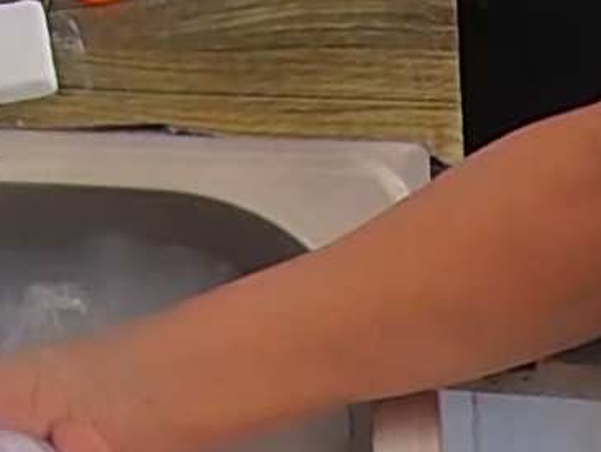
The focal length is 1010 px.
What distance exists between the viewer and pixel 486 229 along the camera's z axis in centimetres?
36.1

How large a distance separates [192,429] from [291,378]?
0.149ft

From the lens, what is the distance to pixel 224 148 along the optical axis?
0.479 metres

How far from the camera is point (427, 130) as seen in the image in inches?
19.46

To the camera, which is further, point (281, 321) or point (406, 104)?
point (406, 104)

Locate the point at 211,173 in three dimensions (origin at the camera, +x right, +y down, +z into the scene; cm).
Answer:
(-4.2, -2.5, 47.4)

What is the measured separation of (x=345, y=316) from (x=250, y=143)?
0.137 meters

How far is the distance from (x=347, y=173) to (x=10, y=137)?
163 millimetres

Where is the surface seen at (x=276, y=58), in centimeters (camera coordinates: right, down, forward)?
(-1.2, -8.6, 52.1)

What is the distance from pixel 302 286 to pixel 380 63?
0.181 meters

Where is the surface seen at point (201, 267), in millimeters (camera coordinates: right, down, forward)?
(-49, 20, 500)

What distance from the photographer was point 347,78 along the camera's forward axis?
1.691ft

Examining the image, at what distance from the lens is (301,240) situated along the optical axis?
1.550 feet

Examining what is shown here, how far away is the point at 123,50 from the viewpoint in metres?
0.523

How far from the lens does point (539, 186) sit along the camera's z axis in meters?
0.357

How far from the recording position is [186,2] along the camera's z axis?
21.42 inches

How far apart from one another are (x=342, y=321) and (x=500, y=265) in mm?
60

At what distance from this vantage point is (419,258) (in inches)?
14.42

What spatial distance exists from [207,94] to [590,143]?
0.708 feet
